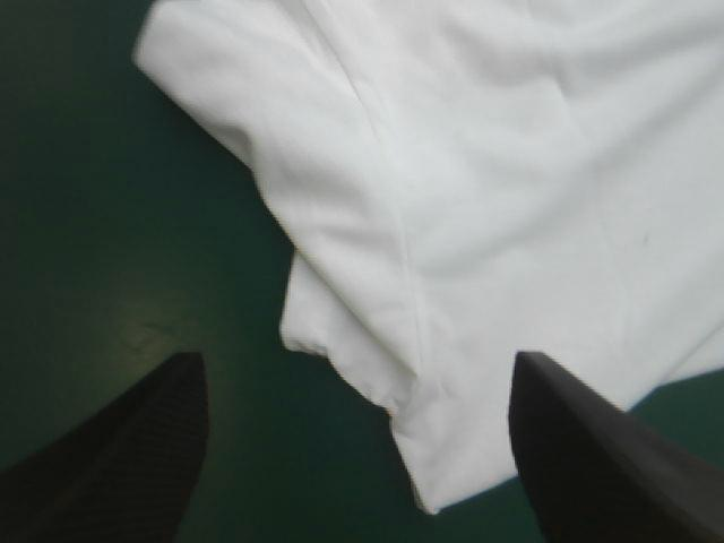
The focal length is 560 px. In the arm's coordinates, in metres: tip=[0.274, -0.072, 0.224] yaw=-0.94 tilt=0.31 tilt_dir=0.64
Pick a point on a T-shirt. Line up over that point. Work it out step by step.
T-shirt: pixel (489, 175)
Where the gripper would land: (361, 294)
Offset right in the picture ~ 0.061 m
Offset up in the picture ~ 0.055 m
Picture right, in the arm's axes = (cos(yaw), sin(yaw)) = (cos(-0.94), sin(-0.94)) = (0.590, -0.808)
Picture up, in the arm's axes = (-sin(yaw), cos(yaw)) = (0.808, 0.590)
Move = offset right * picture right + offset up * picture up = 0.061 * (0.590, -0.808) + 0.055 * (0.808, 0.590) = (0.080, -0.017) m
Goal = tip + move = (0.274, -0.072) + (0.080, -0.017) = (0.354, -0.089) m
Length of the move = sqrt(0.080**2 + (-0.017)**2) = 0.082 m
Already lined up (within 0.02 m)? 0.082 >= 0.02, so no
